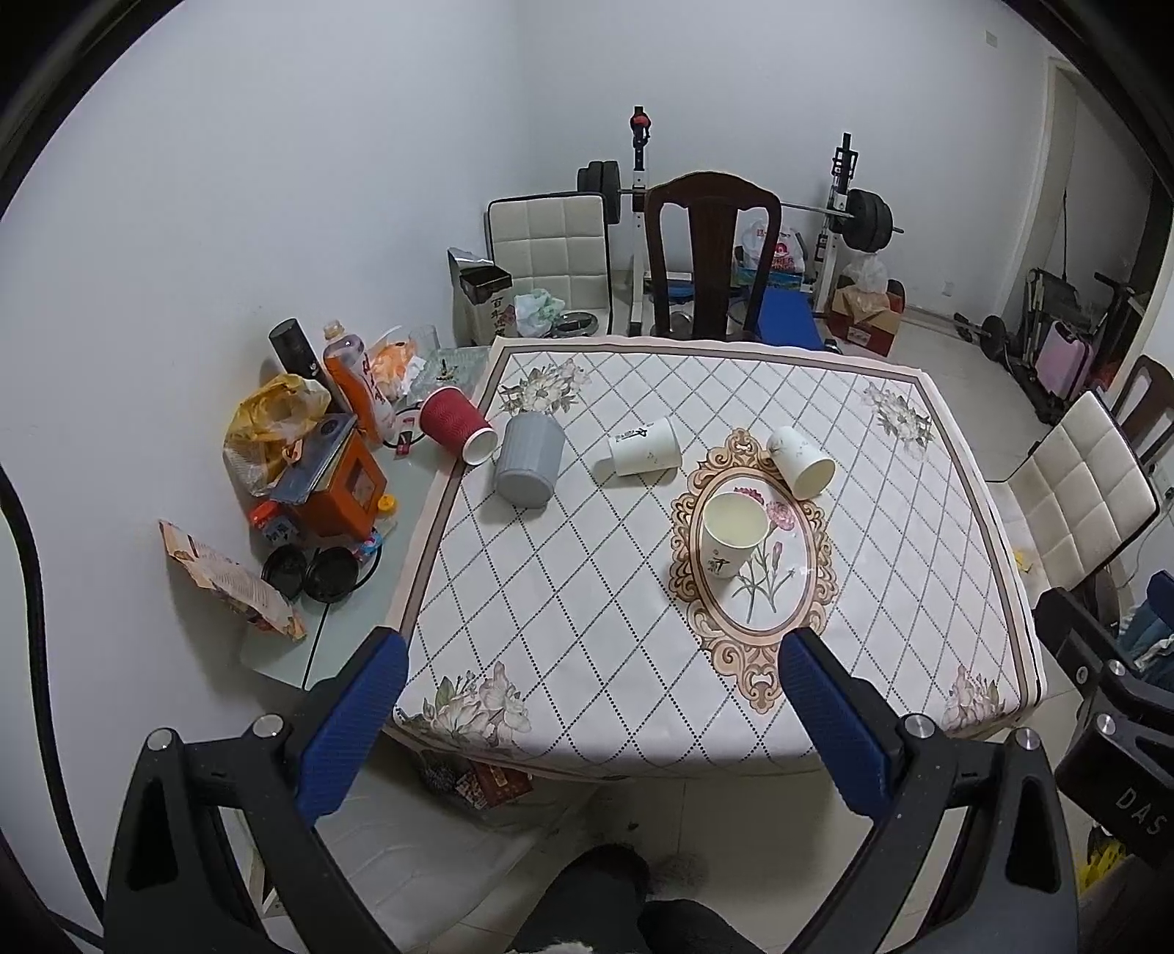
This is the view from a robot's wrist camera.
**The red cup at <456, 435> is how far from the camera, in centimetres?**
about 61.9 cm

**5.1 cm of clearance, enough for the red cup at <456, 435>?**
no

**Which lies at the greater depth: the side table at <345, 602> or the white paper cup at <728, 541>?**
the side table

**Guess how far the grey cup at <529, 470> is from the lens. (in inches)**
about 21.6 in

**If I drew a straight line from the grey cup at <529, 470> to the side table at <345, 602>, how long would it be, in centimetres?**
about 31.0 cm

